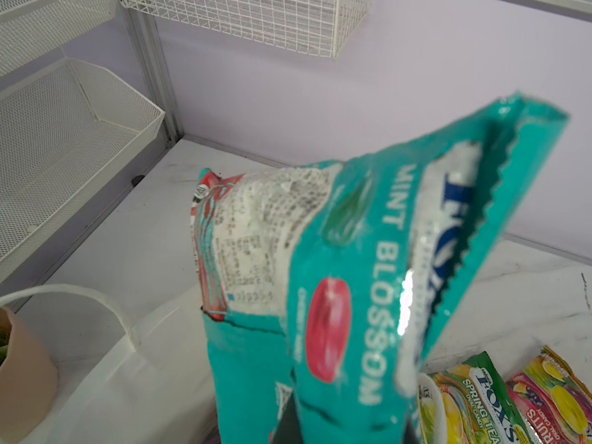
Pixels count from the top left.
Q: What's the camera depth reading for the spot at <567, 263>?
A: Roughly 56.6 centimetres
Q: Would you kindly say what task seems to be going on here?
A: Picking up or moving a candy packet
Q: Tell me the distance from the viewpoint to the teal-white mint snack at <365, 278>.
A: Roughly 6.2 centimetres
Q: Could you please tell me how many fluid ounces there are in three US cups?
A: There are 24 US fluid ounces in three US cups.
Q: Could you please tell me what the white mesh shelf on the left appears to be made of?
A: Painted metal
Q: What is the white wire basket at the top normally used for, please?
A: Storing or holding items
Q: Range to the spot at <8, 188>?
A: Roughly 48.3 centimetres
